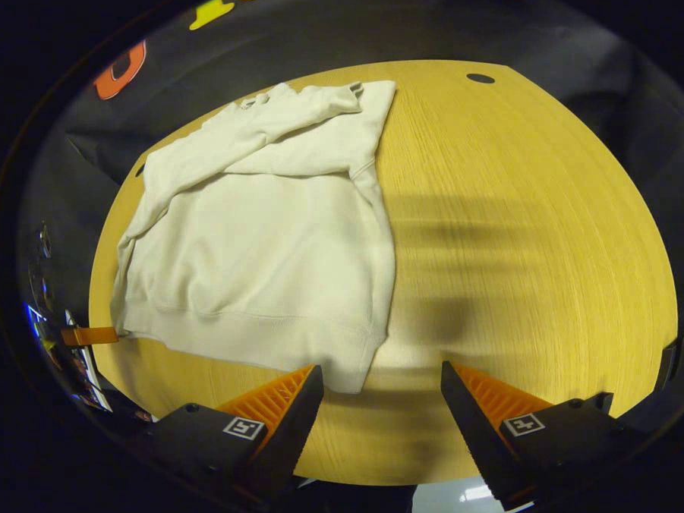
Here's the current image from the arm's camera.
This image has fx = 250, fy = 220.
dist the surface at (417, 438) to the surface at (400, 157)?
around 0.295 m
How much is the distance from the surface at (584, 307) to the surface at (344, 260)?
around 0.217 m
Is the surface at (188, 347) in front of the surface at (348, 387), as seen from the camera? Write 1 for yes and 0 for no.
0
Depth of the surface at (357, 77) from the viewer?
around 0.349 m
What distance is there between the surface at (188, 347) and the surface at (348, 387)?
around 0.173 m
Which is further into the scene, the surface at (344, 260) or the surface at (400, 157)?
the surface at (400, 157)
